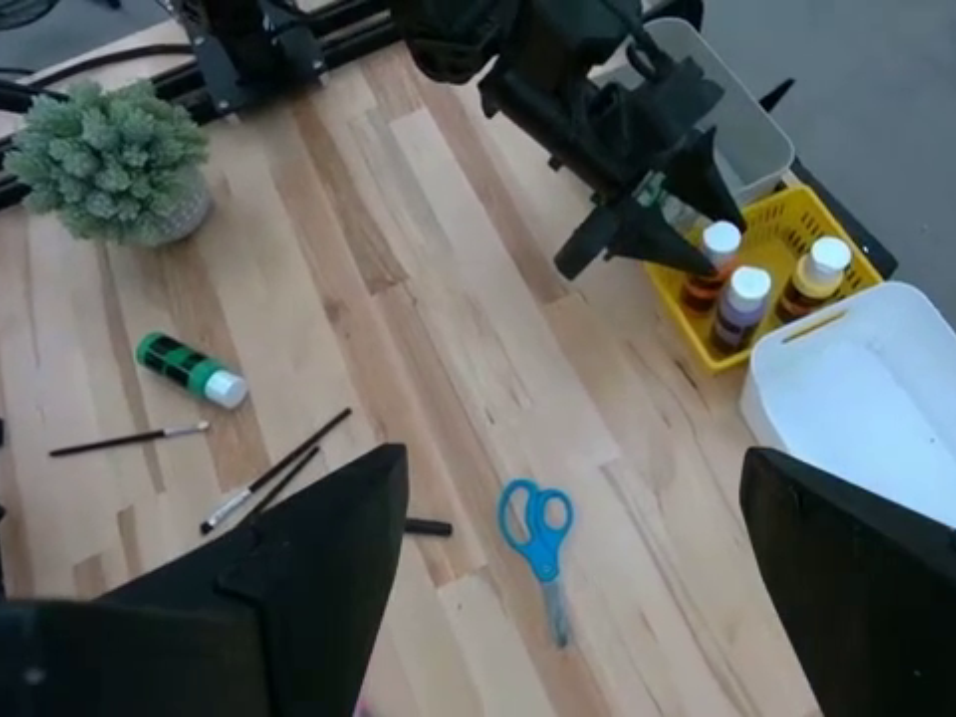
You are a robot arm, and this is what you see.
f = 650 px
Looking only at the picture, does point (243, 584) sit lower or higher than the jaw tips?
lower

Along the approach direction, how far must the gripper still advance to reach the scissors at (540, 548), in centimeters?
31.0

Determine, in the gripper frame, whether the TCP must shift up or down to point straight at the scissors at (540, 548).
down

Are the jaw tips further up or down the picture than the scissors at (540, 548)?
up

